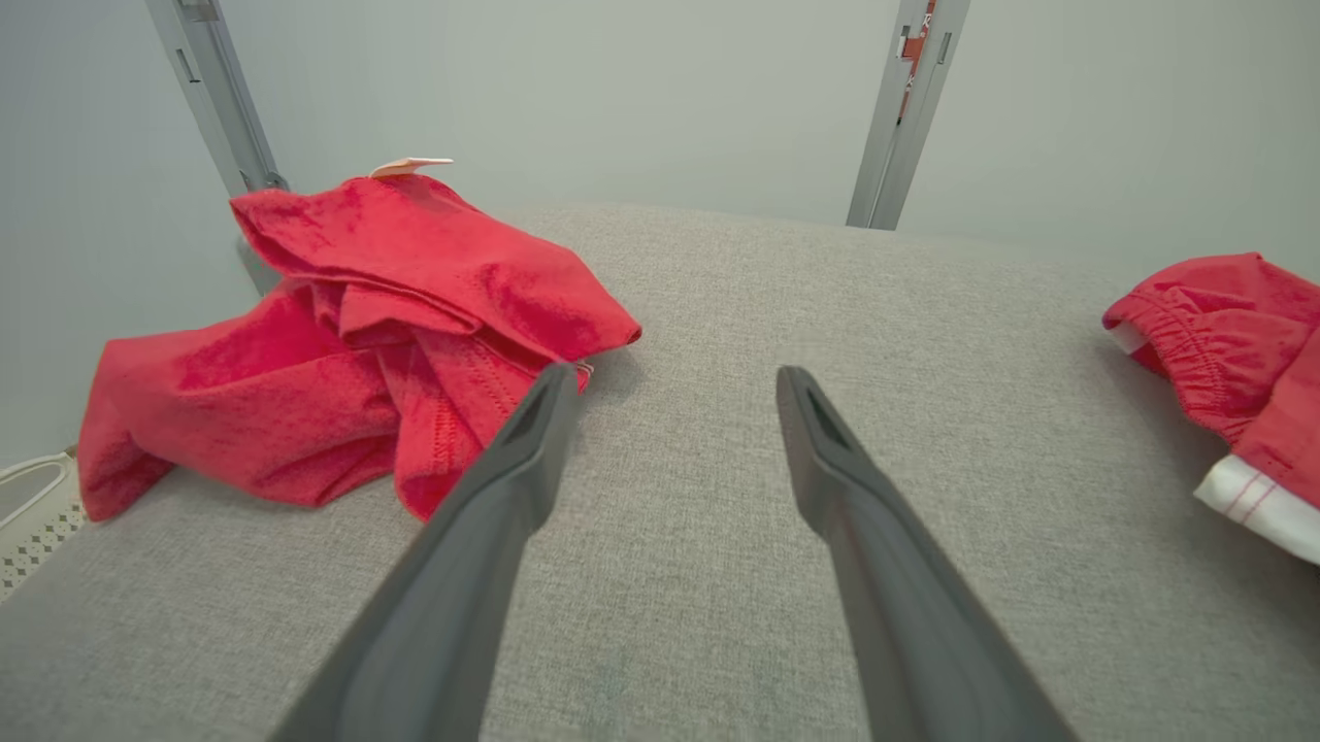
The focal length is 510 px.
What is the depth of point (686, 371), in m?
0.26
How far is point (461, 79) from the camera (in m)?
0.72
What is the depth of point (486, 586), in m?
0.07
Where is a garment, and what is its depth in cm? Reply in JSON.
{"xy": [359, 382], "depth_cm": 18.9}
